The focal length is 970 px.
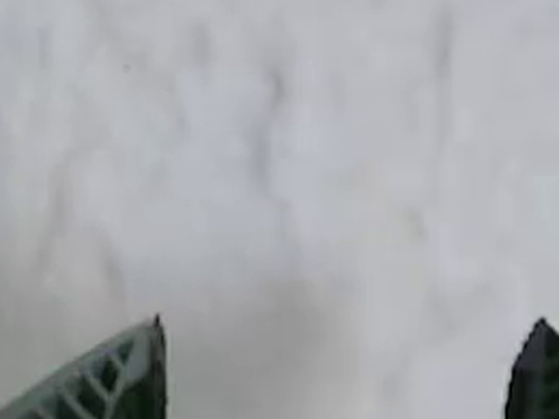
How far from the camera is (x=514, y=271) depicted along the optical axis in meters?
0.170

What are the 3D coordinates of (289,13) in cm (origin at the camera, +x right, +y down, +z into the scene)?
(0.2, -3.8, 18.6)

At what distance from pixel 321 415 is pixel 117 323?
41mm

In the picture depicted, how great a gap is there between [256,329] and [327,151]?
3.5cm

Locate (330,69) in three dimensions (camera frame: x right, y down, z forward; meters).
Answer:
(0.009, -0.026, 0.183)

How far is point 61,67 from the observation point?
192mm

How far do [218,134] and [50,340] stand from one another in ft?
0.163

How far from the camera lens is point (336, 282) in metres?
0.174

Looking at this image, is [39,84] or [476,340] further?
[39,84]

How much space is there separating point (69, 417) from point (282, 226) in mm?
77

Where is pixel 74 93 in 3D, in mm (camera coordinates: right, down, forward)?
(-41, -23, 190)

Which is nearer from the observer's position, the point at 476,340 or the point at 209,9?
the point at 476,340

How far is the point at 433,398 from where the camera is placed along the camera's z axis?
0.167 meters

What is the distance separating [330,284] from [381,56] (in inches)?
1.72

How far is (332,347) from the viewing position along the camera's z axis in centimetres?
17.1

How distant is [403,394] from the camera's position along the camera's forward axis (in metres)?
0.168

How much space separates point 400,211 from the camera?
17.5 centimetres

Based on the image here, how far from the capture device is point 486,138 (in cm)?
17.5

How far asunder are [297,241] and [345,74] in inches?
1.30

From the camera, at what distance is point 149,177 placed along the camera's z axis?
184 mm
